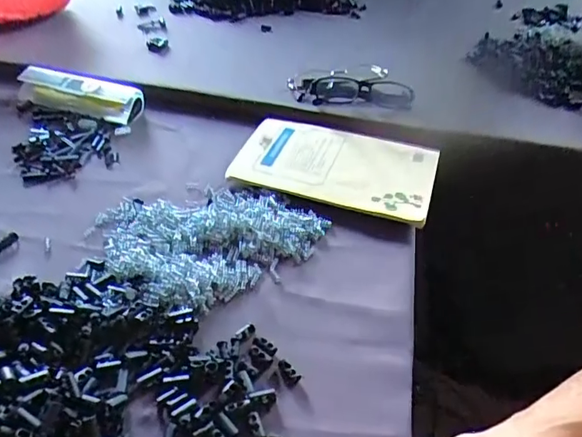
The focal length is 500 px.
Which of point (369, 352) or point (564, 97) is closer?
point (369, 352)

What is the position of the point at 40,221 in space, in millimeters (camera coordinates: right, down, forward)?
(-237, 3, 473)

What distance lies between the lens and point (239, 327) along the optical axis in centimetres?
39.2

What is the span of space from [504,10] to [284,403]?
101.7cm

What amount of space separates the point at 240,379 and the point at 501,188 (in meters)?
0.41

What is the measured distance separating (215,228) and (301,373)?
0.537ft

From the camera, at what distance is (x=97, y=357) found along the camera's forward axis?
36.1 centimetres

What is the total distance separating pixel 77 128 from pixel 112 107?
51 mm

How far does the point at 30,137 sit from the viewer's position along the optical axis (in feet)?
1.88

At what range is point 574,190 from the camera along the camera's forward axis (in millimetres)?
603

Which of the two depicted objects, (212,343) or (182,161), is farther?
(182,161)

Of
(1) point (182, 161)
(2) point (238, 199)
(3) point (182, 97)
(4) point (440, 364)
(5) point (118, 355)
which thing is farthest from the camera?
(4) point (440, 364)

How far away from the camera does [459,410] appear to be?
2.587 feet

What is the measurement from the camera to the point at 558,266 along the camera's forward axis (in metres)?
0.65

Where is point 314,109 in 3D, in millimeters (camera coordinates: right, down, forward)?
(29, -138, 636)

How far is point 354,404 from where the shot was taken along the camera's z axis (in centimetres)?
35.2

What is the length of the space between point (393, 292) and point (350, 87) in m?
0.31

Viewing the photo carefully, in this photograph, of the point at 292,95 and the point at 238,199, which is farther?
the point at 292,95

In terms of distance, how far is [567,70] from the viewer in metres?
0.73

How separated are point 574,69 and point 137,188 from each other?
2.135 ft

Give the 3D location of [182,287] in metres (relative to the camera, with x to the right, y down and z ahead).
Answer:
(-0.088, 0.056, 0.407)

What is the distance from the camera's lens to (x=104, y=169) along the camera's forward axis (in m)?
0.54

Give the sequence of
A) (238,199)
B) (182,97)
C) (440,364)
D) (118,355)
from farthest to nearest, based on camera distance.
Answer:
1. (440,364)
2. (182,97)
3. (238,199)
4. (118,355)
